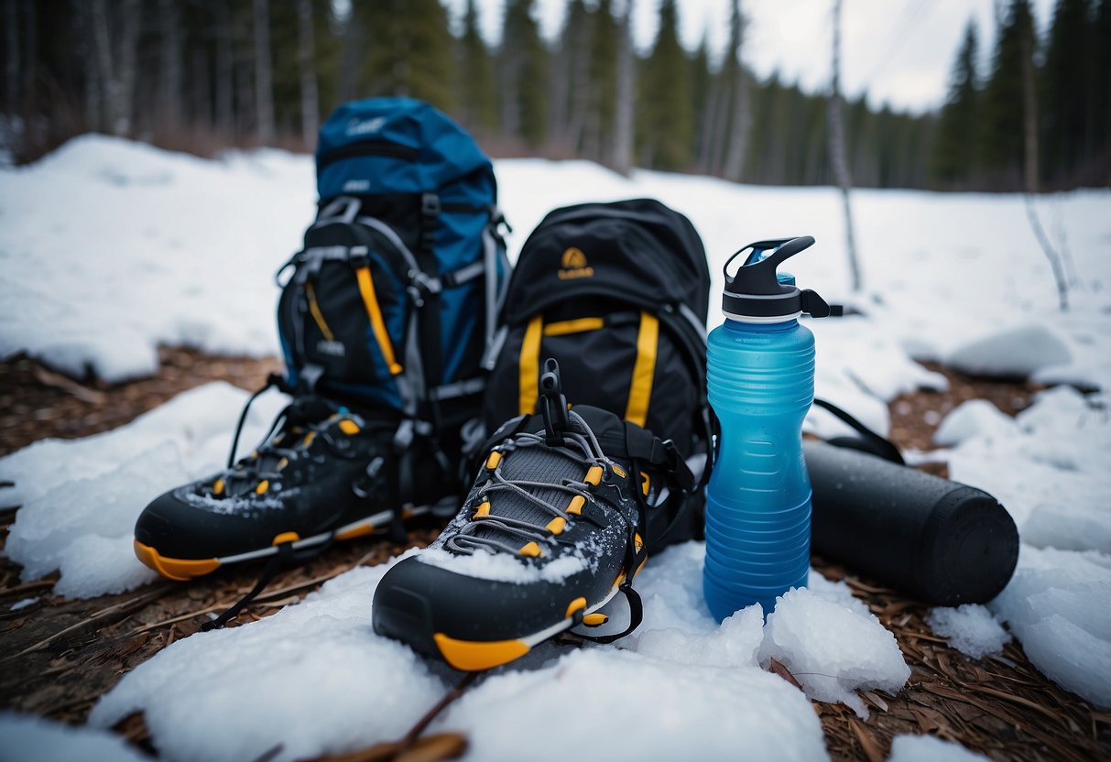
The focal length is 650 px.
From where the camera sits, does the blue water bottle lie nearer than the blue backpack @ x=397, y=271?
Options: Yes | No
Yes

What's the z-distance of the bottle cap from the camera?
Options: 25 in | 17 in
17 in

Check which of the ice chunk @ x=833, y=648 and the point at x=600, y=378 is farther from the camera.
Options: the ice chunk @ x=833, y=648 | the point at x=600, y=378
the point at x=600, y=378

